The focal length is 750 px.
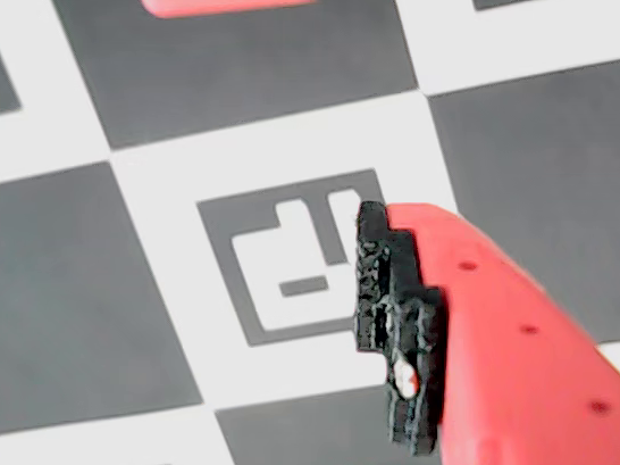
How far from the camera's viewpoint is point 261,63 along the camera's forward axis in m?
0.17

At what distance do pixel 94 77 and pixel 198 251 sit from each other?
0.05 m

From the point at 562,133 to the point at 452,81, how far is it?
28mm

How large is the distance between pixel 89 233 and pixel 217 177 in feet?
0.13

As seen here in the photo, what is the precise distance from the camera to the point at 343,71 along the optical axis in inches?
6.41

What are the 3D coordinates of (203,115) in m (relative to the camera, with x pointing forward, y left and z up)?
(0.172, 0.024, 0.027)

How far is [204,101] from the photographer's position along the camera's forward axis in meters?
0.17

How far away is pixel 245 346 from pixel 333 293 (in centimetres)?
2.9

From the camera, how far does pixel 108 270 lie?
19.5 centimetres

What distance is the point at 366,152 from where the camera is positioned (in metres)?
0.17

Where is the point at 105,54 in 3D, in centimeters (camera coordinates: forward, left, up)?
(16.8, 4.7, 4.0)

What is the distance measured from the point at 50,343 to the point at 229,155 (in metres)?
0.08

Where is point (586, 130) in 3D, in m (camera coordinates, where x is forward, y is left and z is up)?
(0.161, -0.062, 0.023)

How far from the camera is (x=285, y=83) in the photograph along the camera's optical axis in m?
0.17

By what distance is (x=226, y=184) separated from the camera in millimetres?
179

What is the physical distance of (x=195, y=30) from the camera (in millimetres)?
163

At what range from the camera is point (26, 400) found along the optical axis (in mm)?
220

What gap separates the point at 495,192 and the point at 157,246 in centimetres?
8.5
